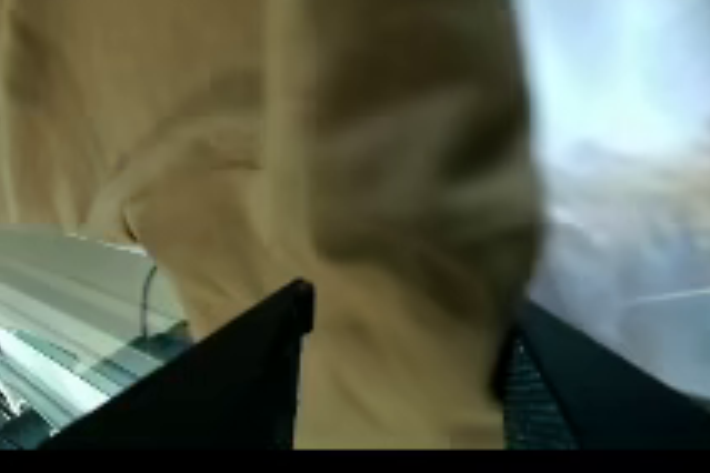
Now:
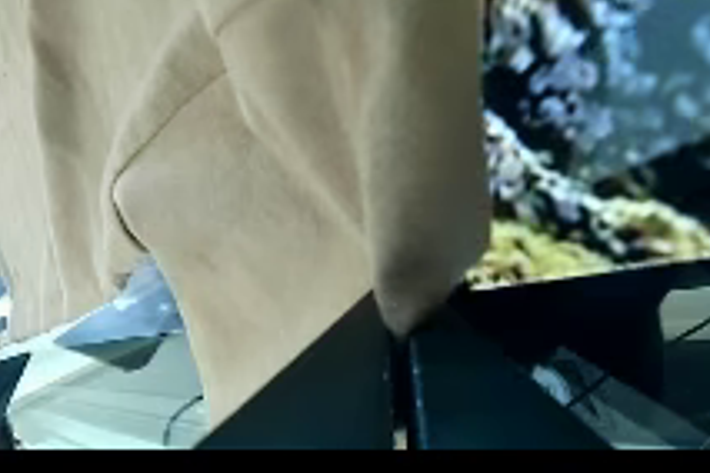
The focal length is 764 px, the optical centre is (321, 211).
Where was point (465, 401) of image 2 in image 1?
on the gripper
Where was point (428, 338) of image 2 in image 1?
on the gripper
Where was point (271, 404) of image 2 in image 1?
on the gripper
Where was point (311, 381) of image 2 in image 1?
on the gripper
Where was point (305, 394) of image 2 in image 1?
on the gripper
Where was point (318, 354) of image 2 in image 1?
on the gripper
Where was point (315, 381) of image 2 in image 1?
on the gripper
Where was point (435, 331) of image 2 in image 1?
on the gripper
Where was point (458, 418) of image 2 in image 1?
on the gripper
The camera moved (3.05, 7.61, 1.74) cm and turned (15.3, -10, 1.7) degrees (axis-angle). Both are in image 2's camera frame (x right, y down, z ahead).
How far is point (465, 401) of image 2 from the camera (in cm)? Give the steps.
In image 1: it moves with the camera, so can't triangulate
Depth by eye ≈ 11.0 cm
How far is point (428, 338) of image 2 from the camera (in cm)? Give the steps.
In image 1: it moves with the camera, so can't triangulate
Depth by eye ≈ 13.5 cm
